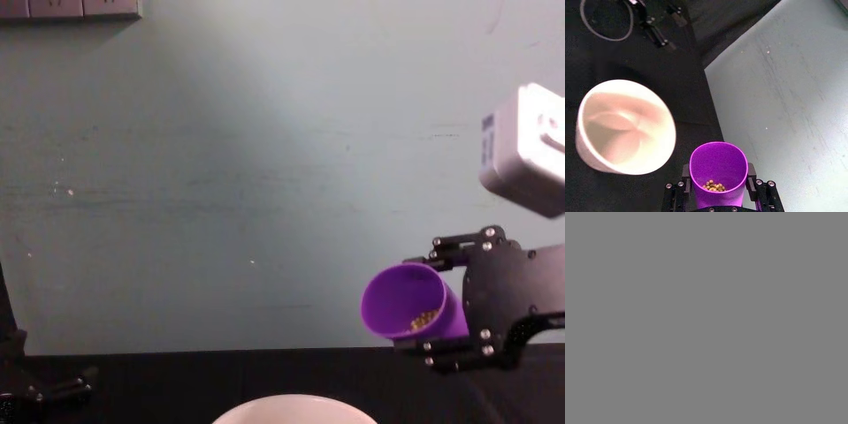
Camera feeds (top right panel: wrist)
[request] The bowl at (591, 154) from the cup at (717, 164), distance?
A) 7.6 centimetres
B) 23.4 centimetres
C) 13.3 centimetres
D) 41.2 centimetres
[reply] C) 13.3 centimetres
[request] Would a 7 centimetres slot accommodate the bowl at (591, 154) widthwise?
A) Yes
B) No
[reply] B) No
